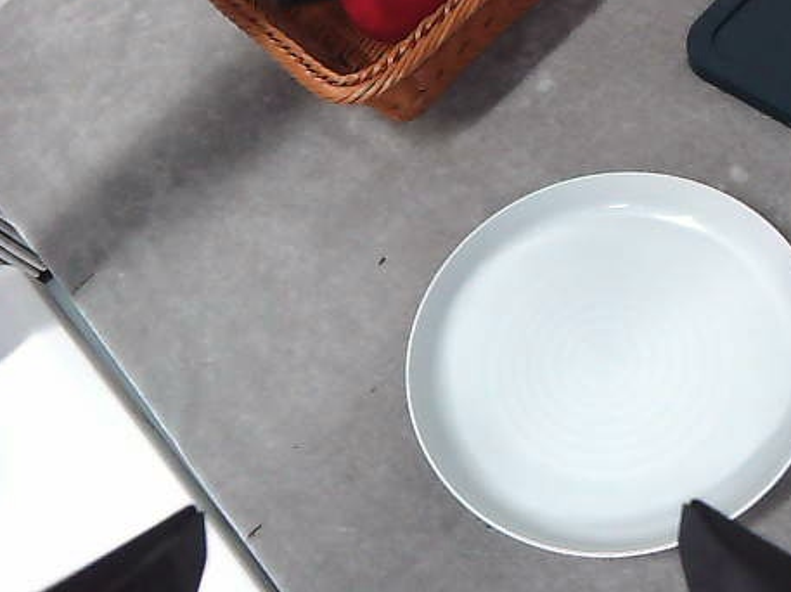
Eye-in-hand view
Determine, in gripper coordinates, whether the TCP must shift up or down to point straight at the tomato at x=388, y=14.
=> Up.
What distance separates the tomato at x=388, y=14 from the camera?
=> 46.0 cm.
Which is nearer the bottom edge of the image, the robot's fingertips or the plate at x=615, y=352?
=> The robot's fingertips.
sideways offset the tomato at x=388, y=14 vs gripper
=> Left: 3.2 cm.
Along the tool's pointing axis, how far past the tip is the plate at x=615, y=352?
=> 23.4 cm.
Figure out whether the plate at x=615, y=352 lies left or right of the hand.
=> Right.
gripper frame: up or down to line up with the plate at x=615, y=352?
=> Down.
